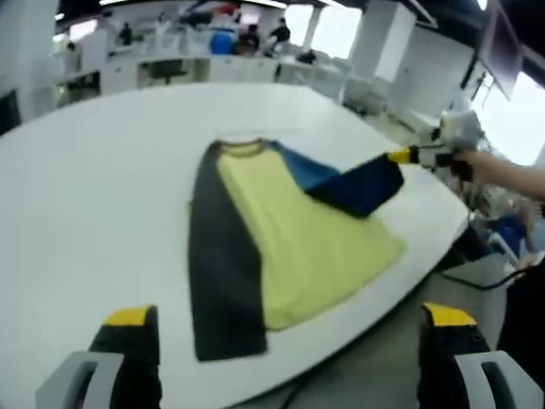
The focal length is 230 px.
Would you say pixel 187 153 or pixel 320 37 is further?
pixel 320 37

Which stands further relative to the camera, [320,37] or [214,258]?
[320,37]

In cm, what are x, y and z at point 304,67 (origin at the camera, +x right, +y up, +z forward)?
(37.1, 169.0, 240.8)

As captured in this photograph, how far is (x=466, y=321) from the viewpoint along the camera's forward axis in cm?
6.5

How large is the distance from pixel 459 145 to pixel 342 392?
429 mm

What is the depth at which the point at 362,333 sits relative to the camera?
0.861ft

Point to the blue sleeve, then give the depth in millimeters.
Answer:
[347, 183], 417 millimeters

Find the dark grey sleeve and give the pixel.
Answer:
[219,263]

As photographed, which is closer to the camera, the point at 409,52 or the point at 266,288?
the point at 266,288

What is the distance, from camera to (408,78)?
154.43 inches

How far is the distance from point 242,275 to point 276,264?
5.5 centimetres

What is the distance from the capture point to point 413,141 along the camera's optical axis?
206.8 cm

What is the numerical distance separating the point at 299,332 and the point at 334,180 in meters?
0.282

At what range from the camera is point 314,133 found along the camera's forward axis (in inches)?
28.22

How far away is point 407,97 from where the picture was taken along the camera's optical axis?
4139 mm

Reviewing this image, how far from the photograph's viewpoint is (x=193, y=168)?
0.461 metres

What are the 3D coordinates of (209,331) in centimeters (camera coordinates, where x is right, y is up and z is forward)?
(-7.8, -15.1, 23.3)

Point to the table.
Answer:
(65, 210)

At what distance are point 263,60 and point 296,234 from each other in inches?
97.58

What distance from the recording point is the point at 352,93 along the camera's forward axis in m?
3.081
